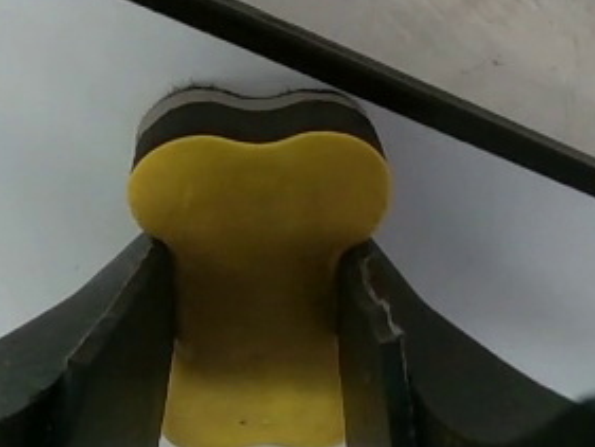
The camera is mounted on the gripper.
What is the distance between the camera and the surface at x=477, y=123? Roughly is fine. 0.15 m
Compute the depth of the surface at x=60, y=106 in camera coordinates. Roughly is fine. 0.14 m
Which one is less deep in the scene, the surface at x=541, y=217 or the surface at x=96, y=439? The surface at x=96, y=439
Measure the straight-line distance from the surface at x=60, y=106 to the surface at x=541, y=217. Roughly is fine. 0.09 m
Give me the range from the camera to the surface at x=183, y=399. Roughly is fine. 0.15 m
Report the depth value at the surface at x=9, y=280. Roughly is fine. 0.16 m
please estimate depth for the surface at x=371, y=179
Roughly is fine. 0.13 m
